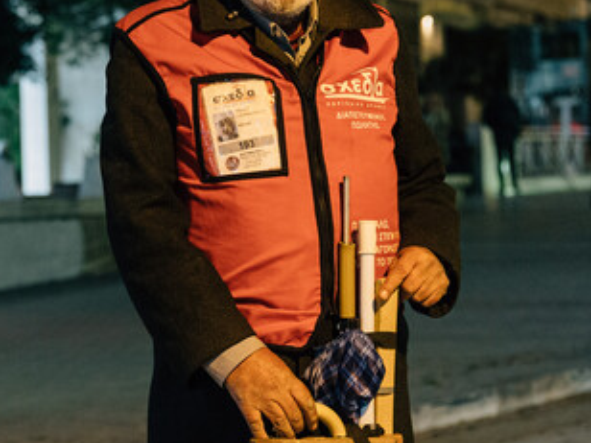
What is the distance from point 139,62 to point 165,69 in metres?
0.06

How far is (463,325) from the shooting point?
9571 mm

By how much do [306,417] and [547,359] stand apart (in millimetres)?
5701

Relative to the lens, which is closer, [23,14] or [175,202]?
[175,202]

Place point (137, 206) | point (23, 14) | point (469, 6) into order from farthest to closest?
1. point (469, 6)
2. point (23, 14)
3. point (137, 206)

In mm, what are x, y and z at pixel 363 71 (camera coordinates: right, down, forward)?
(125, -274, 2734)

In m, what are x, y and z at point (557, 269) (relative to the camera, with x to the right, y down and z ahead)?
(2.28, 0.42, 13.12)

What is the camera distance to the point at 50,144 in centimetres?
3069

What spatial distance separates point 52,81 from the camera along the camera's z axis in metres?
30.2

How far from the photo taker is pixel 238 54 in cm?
263

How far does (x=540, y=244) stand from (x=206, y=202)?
13499mm

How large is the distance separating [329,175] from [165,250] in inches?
12.6

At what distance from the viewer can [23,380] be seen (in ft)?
25.3

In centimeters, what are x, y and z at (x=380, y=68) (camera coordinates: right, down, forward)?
(16, -29, 277)

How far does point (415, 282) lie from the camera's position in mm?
2669

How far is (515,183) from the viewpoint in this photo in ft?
89.5

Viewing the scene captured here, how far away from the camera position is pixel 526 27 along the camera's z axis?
37.2 metres

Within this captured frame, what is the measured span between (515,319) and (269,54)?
736 centimetres

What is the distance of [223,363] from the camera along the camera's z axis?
2.50 m

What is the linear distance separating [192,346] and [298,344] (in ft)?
0.66

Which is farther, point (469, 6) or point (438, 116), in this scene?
point (469, 6)

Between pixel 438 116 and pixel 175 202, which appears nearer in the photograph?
pixel 175 202

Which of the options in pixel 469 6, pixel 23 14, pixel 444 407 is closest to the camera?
pixel 444 407
